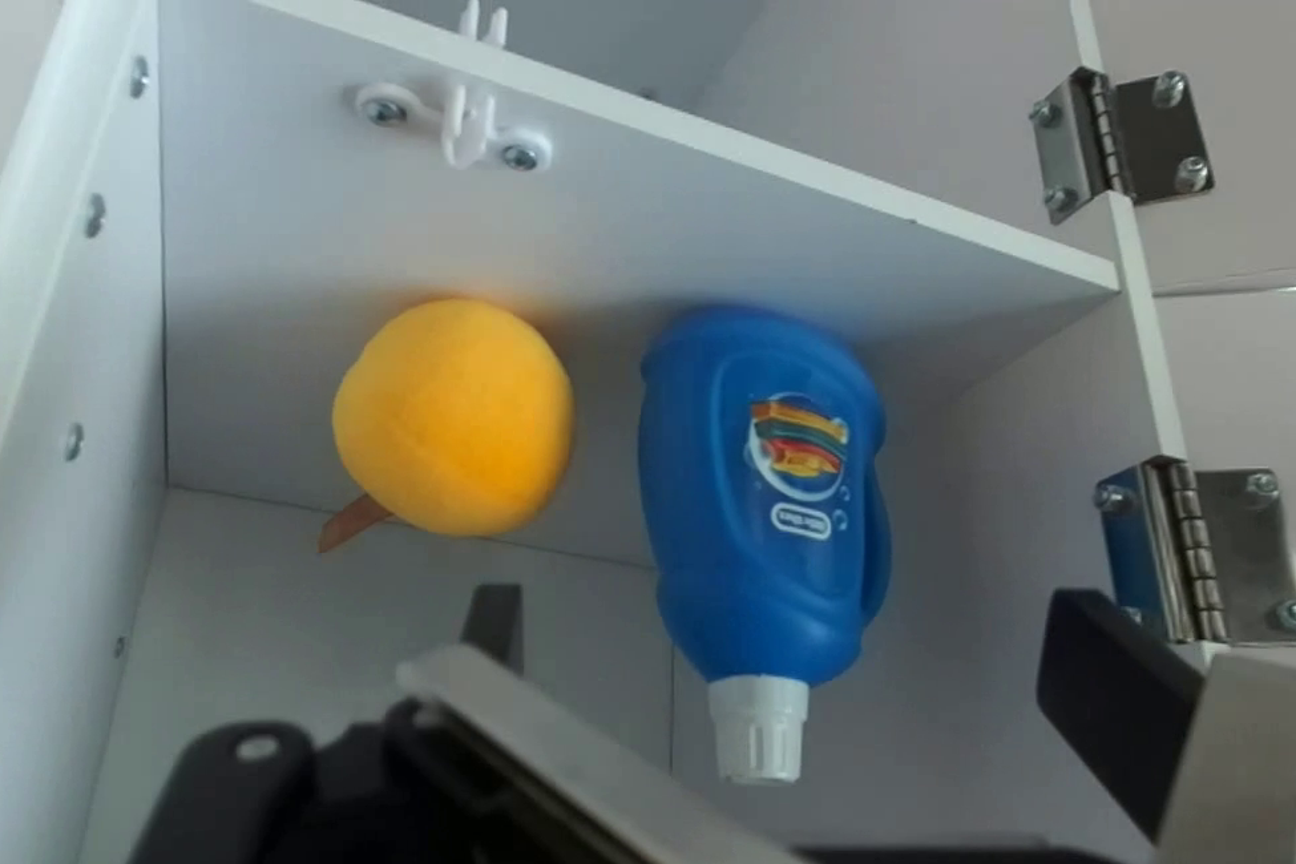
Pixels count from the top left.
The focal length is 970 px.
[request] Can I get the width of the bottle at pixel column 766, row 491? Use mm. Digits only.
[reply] 66
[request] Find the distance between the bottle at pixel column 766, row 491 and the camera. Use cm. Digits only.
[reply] 24.5
